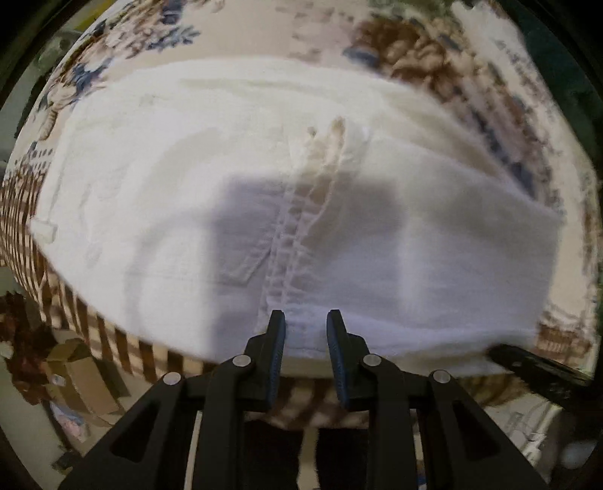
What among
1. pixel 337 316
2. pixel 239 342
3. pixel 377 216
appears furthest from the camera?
pixel 377 216

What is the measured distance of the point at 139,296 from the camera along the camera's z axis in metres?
0.15

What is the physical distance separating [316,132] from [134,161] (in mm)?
167

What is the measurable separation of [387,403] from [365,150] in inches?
6.59

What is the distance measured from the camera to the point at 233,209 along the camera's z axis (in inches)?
6.37

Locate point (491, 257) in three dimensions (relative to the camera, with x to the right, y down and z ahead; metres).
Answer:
(0.187, 0.003, 0.177)

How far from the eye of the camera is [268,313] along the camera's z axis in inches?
5.95

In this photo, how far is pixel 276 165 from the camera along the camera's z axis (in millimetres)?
165

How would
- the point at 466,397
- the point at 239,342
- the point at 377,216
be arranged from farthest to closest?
the point at 377,216
the point at 239,342
the point at 466,397

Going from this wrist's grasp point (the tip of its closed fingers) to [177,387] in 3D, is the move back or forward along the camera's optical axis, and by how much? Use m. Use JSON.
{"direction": "back", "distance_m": 0.069}

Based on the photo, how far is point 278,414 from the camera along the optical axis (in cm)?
15.6

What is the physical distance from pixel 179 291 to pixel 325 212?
0.398 ft

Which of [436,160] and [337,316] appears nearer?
[337,316]

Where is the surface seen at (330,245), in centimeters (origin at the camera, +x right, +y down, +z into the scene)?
(1.8, -0.6, 16.3)

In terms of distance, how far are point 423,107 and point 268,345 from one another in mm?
224

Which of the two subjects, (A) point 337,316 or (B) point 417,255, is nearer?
(A) point 337,316

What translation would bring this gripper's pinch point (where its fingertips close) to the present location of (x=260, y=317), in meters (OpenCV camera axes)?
(-0.030, 0.008, 0.021)

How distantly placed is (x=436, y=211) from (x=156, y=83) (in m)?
0.29

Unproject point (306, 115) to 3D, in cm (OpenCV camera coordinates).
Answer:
(0.1, -11.1, 16.2)

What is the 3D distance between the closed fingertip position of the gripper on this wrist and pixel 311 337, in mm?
29

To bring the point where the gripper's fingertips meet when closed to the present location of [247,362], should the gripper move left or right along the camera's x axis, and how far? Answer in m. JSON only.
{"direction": "left", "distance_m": 0.021}

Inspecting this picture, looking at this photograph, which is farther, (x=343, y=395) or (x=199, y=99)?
(x=199, y=99)

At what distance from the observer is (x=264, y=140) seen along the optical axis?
16.6cm

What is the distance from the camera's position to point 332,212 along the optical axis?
0.16 m

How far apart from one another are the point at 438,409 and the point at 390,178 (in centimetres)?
16.0

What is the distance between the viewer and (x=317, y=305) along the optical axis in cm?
15.6

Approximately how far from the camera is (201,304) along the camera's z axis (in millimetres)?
150
